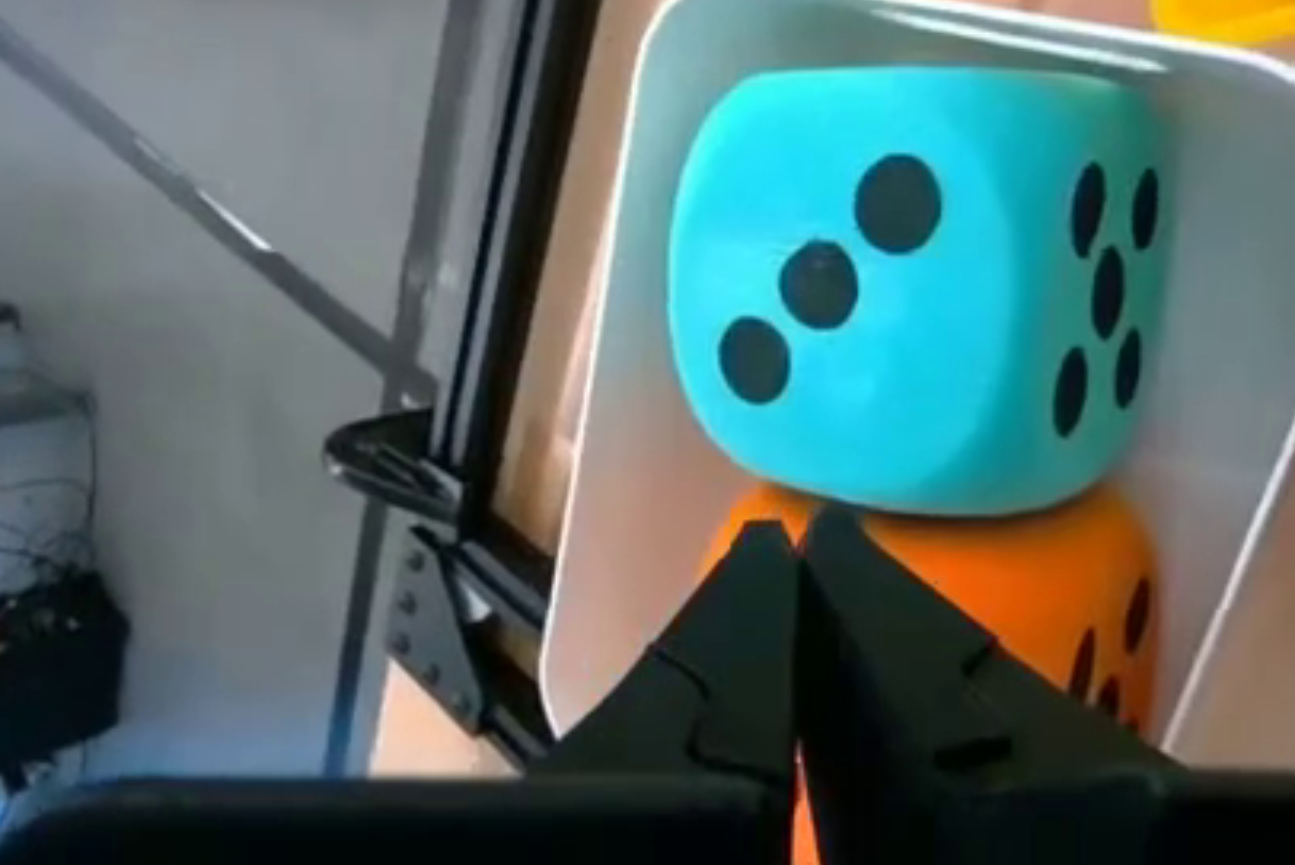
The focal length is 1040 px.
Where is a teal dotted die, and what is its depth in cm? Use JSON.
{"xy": [917, 256], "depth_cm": 17.7}
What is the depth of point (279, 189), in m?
2.004
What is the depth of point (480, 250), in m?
0.358
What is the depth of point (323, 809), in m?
0.035
